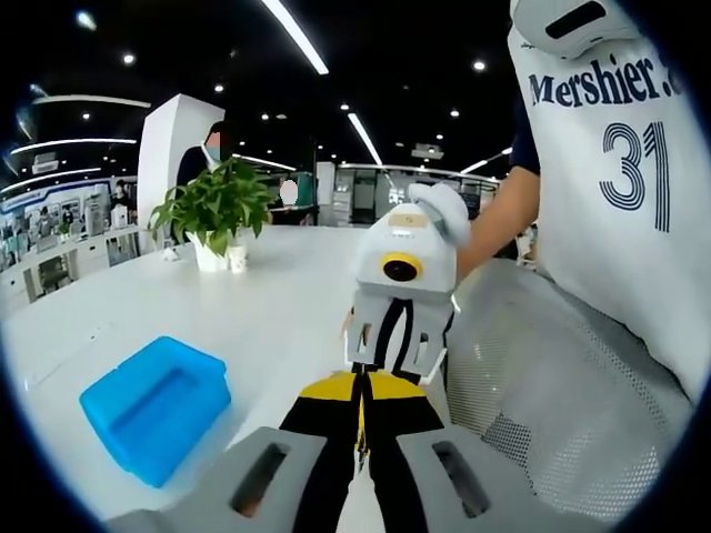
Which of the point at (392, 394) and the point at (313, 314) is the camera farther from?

the point at (313, 314)

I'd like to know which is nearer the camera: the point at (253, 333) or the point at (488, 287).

the point at (488, 287)

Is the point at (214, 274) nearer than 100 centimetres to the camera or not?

yes

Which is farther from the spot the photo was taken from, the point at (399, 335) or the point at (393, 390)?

the point at (399, 335)

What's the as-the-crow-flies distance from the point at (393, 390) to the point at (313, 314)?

around 35.7 centimetres

